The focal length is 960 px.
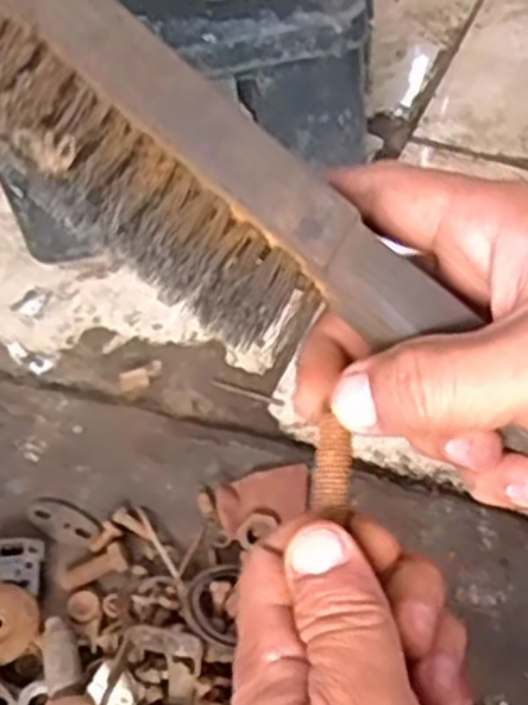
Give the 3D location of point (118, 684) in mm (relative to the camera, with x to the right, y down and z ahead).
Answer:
(-107, 242, 689)

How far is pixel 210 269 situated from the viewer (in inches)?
9.84

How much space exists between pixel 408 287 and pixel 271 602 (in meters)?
0.090

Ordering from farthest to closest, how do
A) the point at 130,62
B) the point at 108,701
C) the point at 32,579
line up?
the point at 32,579 > the point at 108,701 > the point at 130,62

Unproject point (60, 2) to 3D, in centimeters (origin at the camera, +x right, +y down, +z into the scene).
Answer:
(-4.8, -8.3, 24.3)

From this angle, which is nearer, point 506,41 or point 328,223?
point 328,223

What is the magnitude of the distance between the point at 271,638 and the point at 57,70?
14.9 cm

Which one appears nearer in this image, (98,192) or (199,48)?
(98,192)

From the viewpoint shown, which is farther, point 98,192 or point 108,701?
point 108,701

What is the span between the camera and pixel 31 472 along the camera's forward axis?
2.699 feet

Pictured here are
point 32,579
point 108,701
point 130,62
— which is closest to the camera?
point 130,62

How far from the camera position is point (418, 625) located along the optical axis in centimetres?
24.5

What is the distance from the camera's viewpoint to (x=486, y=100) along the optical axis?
3.493ft

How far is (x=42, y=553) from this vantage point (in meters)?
0.765

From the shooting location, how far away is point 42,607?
29.42 inches

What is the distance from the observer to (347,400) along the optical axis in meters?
0.250

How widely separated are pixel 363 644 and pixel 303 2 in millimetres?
717

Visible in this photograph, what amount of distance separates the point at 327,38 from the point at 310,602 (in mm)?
677

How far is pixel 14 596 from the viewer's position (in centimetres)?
74.3

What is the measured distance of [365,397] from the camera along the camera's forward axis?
9.76 inches

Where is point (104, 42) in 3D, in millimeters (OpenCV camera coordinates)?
(-38, -74, 244)

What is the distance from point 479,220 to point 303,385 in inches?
2.60

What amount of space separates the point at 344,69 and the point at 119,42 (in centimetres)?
64.4
